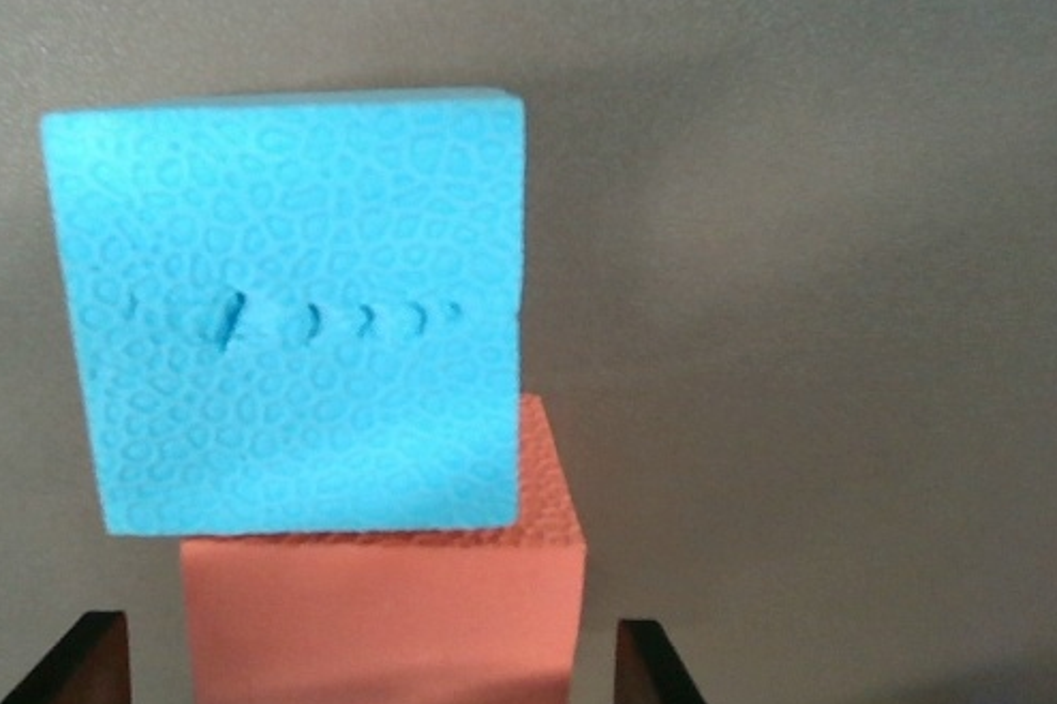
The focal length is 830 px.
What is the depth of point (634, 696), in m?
0.14
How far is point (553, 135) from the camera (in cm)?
15.9
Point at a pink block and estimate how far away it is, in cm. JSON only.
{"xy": [384, 675], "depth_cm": 12.9}
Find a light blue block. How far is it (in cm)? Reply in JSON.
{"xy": [294, 268], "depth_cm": 10.6}
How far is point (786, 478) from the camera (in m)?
0.18
